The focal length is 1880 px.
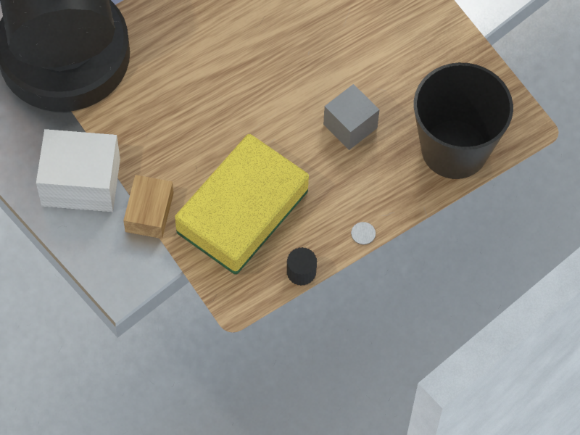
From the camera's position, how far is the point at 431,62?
70.56 inches

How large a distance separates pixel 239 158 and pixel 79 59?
0.17m

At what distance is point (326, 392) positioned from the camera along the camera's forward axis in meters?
2.33

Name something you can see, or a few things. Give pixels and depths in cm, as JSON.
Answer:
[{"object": "cap", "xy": [301, 266], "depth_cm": 167.1}, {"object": "block", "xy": [78, 170], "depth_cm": 168.4}]

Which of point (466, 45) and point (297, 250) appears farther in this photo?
point (466, 45)

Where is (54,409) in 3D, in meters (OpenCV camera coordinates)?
(-0.289, 0.236, 2.314)

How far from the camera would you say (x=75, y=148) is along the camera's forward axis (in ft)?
5.55

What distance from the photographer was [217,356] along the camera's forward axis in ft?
7.70

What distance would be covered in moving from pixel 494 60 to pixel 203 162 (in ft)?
0.97

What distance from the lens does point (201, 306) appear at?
2376mm

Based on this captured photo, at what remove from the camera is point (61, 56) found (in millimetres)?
1691

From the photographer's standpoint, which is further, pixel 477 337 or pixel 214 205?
pixel 214 205

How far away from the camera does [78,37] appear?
1.67 meters

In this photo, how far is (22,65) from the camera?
174.4 centimetres

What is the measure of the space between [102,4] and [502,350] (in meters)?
0.71

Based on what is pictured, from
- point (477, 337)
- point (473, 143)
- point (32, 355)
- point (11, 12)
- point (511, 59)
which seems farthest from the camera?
point (511, 59)

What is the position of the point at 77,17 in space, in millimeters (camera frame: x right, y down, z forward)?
(-185, -174, 1639)

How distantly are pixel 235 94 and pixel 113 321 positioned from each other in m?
0.25
